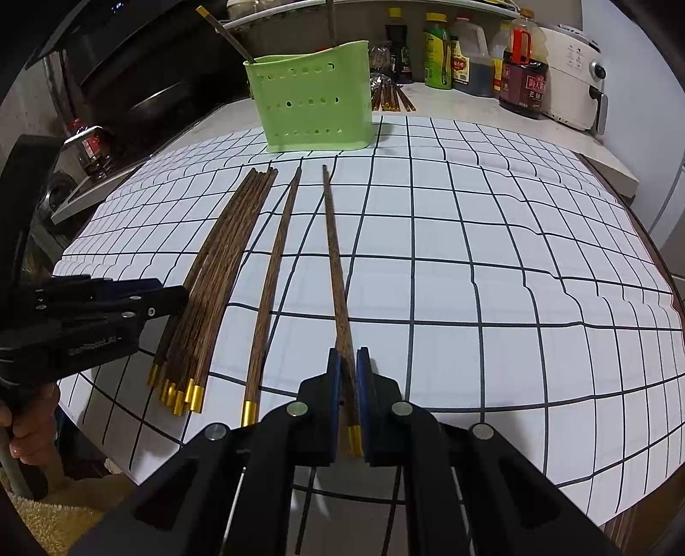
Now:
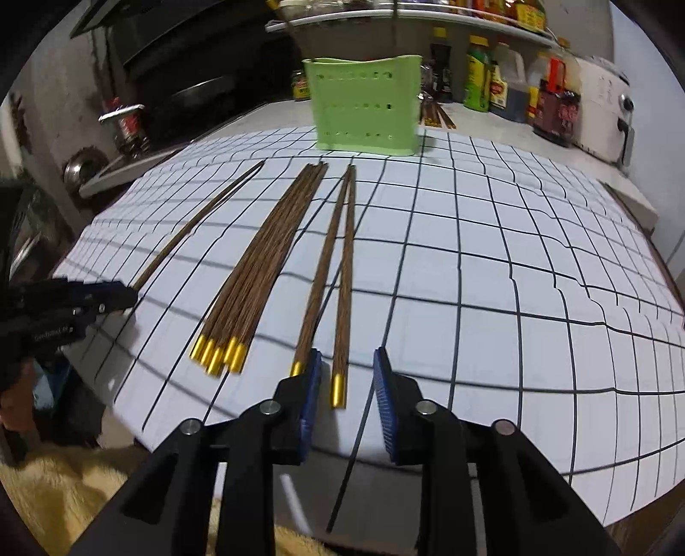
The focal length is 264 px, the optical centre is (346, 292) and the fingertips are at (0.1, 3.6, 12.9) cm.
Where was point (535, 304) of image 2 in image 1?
[500, 310]
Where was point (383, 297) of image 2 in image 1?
[330, 321]
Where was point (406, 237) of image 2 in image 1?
[355, 247]
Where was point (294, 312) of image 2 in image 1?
[243, 346]
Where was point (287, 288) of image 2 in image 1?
[235, 321]
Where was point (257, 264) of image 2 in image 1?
[207, 295]
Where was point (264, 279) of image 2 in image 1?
[214, 312]
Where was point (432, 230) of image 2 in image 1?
[384, 235]
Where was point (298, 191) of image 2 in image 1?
[245, 205]
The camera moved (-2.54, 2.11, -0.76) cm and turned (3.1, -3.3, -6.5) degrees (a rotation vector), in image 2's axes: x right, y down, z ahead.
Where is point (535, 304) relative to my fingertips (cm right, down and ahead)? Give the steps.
Match in image 1: (500, 310)
Lens distortion: large, but it has little effect on this depth
Without the rotation = (500, 310) rotated by (-3.1, 3.3, 6.5) degrees = (518, 344)
Disparity in y = 344 − 304 = 40 px
Pixels from centre = 344 − 292 = 52 px
Depth = (focal length × move down − pixels from centre × move ahead) / disparity = (264 × 2.11 − 52 × (-0.76)) / 40 = (557.04 − (-39.52)) / 40 = 596.56 / 40 = 14.9 cm
Right of the camera ≈ 13.2 cm
Down from the camera ≈ 0.9 cm
Offset = (right, down, depth) − fingertips = (13.2, 0.9, 14.9) − (0.1, 3.6, 12.9) = (13.1, -2.7, 2.0) cm
Would the fingertips close on that exact spot? no
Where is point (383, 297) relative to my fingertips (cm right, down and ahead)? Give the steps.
Match in image 1: (330, 321)
Lens distortion: small
Without the rotation = (330, 321) rotated by (-3.1, 3.3, 6.5) degrees = (341, 334)
Disparity in x = 341 − 383 = -42 px
Pixels from centre = 341 − 346 = -5 px
Depth = (focal length × move right − pixels from centre × move ahead) / disparity = (264 × (-2.54) − (-5) × (-0.76)) / (-42) = (-670.56 − 3.8) / (-42) = -674.36 / (-42) = 16.1 cm
Right of the camera = (x − centre x) × depth / focal length = (383 − 346) × 16.1 / 264 = 2.3 cm
Down from the camera = (y − centre y) × depth / focal length = (297 − 292) × 16.1 / 264 = 0.3 cm
Offset = (right, down, depth) − fingertips = (2.3, 0.3, 16.1) − (0.1, 3.6, 12.9) = (2.2, -3.3, 3.2) cm
Would the fingertips close on that exact spot? no
